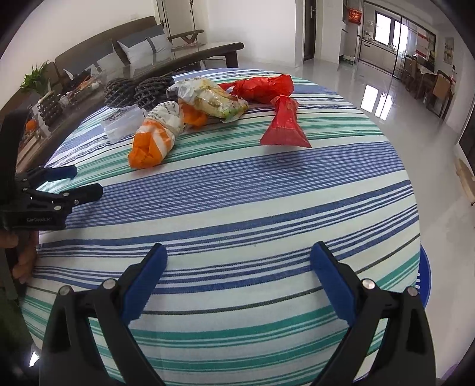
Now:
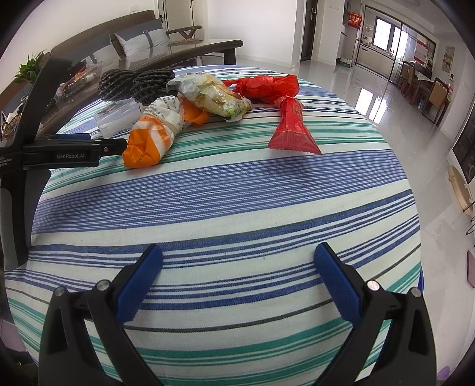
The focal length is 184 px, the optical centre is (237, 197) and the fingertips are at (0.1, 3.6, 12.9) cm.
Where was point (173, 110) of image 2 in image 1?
[173, 114]
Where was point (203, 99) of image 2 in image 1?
[201, 102]
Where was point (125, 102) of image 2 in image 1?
[129, 109]
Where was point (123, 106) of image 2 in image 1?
[128, 112]
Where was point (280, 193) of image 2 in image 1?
[272, 186]
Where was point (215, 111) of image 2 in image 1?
[212, 113]
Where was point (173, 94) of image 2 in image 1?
[173, 99]
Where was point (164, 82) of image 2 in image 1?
[164, 89]
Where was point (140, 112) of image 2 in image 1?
[144, 117]
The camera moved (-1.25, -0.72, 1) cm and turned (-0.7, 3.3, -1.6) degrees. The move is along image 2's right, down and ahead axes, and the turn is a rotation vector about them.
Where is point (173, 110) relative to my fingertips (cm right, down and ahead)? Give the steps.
Same point in image 1: (173, 114)
Lens distortion: large, but it has little effect on this depth
With the camera's turn undone = (173, 114) rotated by (0.7, -3.3, 1.6) degrees = (163, 107)
Disparity in x = 163 - 173 = -10 px
Pixels from centre = 163 - 237 = -74 px
Depth = (focal length * move right - pixels from centre * move ahead) / disparity = (184 * (-1.25) - (-74) * 1) / (-10) = (-230 - (-74)) / (-10) = -156 / (-10) = 15.6 cm
Right of the camera ~ -6.2 cm
Down from the camera ~ -8.4 cm
Offset = (right, down, depth) - fingertips = (-6.2, -8.4, 15.6) - (0.1, 3.6, 12.9) = (-6.3, -12.0, 2.7) cm
Would the fingertips close on that exact spot? no
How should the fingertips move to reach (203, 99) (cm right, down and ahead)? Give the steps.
Same point in image 1: (201, 102)
Lens distortion: large, but it has little effect on this depth
With the camera's turn undone = (201, 102) rotated by (0.7, -3.3, 1.6) degrees = (192, 97)
Disparity in x = 192 - 203 = -11 px
Pixels from centre = 192 - 237 = -45 px
Depth = (focal length * move right - pixels from centre * move ahead) / disparity = (184 * (-1.25) - (-45) * 1) / (-11) = (-230 - (-45)) / (-11) = -185 / (-11) = 16.8 cm
Right of the camera ~ -3.5 cm
Down from the camera ~ -10.1 cm
Offset = (right, down, depth) - fingertips = (-3.5, -10.1, 16.8) - (0.1, 3.6, 12.9) = (-3.6, -13.7, 3.9) cm
Would the fingertips close on that exact spot? no
